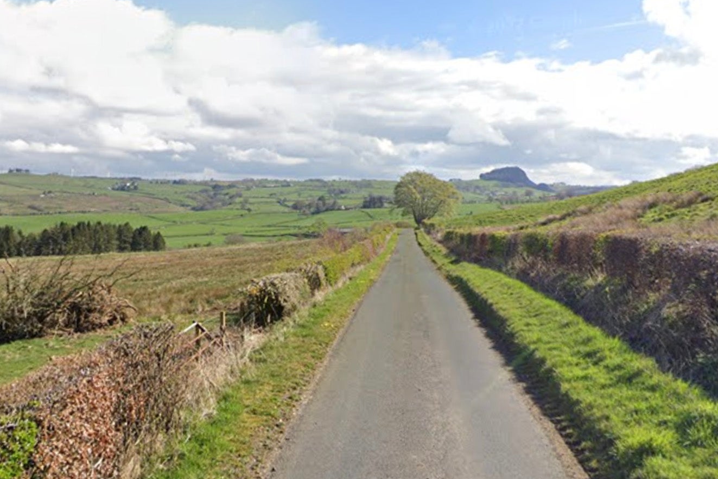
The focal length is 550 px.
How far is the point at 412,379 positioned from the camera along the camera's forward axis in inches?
435

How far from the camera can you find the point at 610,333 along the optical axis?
1240 centimetres

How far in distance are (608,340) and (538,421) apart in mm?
4051

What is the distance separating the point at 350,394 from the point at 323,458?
9.81 ft

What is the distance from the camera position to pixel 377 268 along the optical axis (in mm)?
40911

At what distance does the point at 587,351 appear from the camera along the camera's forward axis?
36.0ft

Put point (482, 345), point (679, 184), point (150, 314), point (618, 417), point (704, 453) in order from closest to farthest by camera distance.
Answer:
point (704, 453), point (618, 417), point (482, 345), point (150, 314), point (679, 184)

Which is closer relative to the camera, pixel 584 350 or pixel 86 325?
pixel 584 350

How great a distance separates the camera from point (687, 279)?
10748 millimetres

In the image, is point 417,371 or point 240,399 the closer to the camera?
point 240,399

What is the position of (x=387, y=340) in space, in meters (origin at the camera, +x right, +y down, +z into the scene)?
(0.83, 2.82, 15.19)

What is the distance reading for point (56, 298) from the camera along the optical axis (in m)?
21.6

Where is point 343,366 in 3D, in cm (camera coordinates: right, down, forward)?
(-31, 289, 1239)

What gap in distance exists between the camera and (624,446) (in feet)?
21.2

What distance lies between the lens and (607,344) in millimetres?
11005

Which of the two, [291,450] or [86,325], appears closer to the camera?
[291,450]

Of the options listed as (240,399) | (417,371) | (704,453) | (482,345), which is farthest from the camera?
(482,345)

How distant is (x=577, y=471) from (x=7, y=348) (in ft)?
63.8

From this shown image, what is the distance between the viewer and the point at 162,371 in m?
7.44

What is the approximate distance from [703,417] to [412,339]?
8996 millimetres

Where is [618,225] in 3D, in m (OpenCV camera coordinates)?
(16.49, -0.91, 33.22)

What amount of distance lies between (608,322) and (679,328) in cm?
299

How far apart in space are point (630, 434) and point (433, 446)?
265 cm
